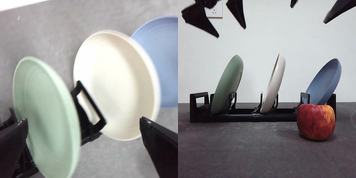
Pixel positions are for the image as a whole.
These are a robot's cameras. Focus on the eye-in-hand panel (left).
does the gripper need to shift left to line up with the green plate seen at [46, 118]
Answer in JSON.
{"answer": true}

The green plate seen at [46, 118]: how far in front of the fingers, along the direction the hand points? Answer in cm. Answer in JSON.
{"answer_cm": 13.1}

